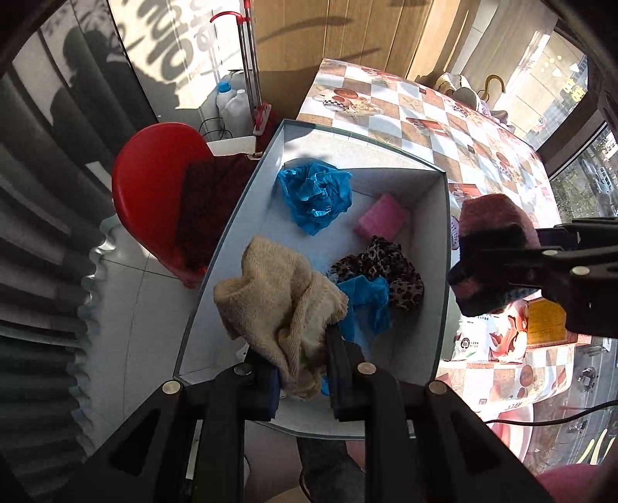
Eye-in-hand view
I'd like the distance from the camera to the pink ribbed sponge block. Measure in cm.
around 28.4 centimetres
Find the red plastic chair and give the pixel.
[150, 185]
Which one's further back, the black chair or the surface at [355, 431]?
can't see any black chair
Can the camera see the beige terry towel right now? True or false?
true
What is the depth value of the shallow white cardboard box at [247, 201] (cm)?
around 21.2 centimetres
